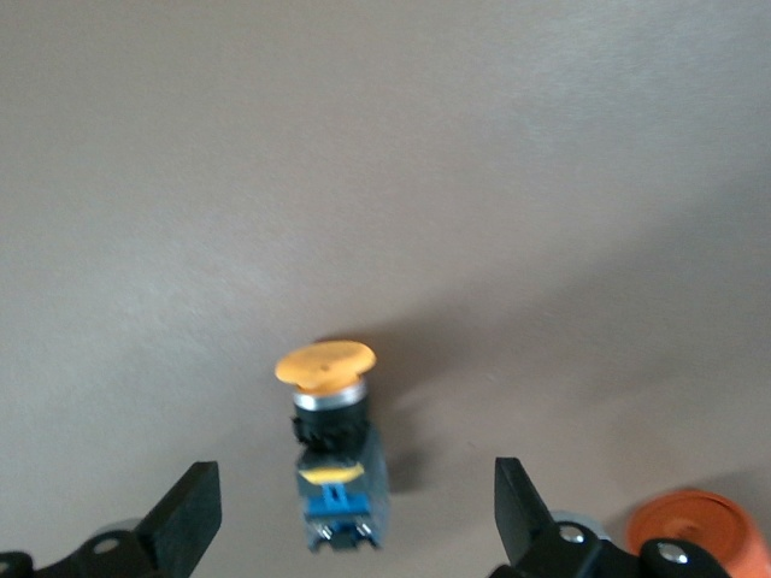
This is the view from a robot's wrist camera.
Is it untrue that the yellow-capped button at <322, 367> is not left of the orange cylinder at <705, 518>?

yes

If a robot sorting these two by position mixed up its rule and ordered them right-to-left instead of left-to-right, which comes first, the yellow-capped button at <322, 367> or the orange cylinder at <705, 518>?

the orange cylinder

